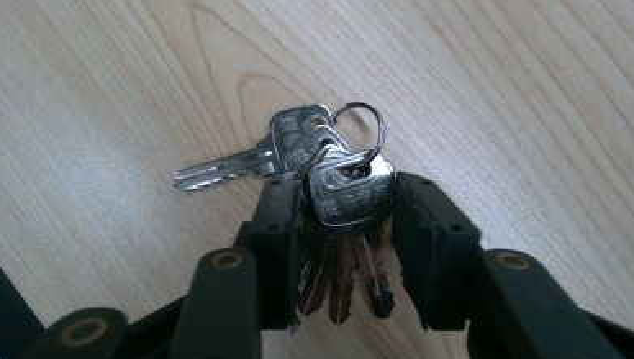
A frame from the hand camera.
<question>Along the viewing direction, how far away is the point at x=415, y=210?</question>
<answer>Approximately 7.8 cm.</answer>
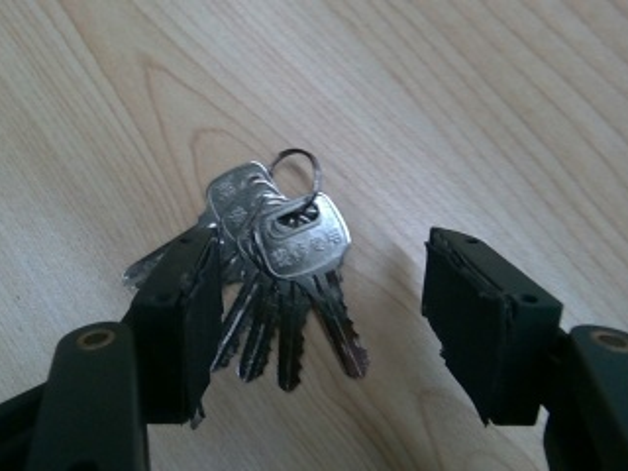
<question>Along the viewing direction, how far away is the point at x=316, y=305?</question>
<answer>Approximately 11.9 cm.</answer>
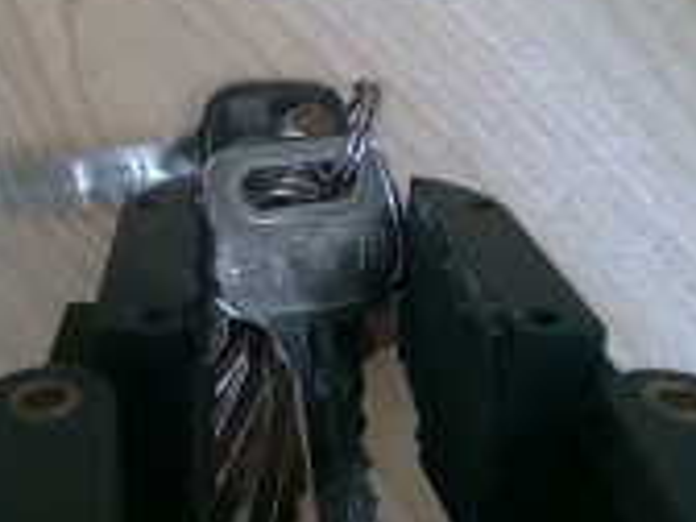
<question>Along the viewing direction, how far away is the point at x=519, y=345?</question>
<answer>Approximately 7.5 cm.</answer>
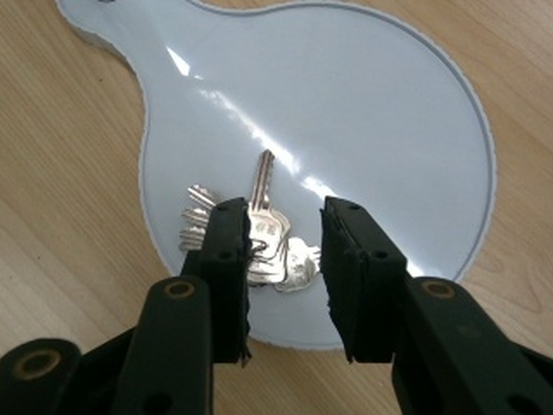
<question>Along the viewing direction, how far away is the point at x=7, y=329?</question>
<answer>Approximately 18.7 cm.</answer>
